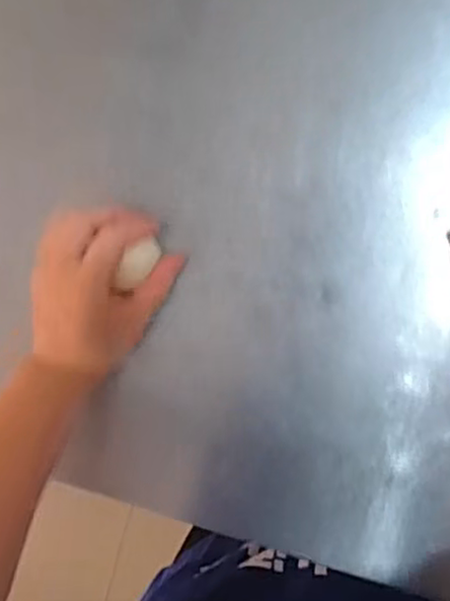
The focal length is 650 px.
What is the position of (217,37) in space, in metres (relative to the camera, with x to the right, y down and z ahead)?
(-0.006, -0.201, 0.484)

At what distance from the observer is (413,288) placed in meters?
0.483

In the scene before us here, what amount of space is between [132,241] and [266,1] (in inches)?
8.12

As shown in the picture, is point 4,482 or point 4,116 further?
point 4,116

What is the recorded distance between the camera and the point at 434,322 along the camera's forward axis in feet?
1.583

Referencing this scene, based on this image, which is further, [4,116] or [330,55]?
[4,116]

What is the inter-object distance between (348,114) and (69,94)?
220 millimetres

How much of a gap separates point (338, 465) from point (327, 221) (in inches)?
7.41

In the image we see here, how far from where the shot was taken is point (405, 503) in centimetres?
50.1

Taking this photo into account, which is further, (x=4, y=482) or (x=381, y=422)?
(x=381, y=422)

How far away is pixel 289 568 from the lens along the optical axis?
0.603 m

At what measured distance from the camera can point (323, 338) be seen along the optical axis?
0.498 meters

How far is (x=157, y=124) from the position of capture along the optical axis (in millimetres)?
499

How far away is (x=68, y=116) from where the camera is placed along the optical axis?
1.676 ft

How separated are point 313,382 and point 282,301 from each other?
66 mm

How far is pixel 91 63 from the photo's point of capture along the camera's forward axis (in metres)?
0.503

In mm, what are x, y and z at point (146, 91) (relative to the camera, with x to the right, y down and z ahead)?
(-61, -164, 499)

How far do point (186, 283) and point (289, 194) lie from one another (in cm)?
10.6

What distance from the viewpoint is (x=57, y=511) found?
1.303 meters

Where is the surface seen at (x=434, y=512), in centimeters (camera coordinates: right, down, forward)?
(15.8, 15.9, 49.8)

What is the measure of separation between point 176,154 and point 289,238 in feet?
0.359
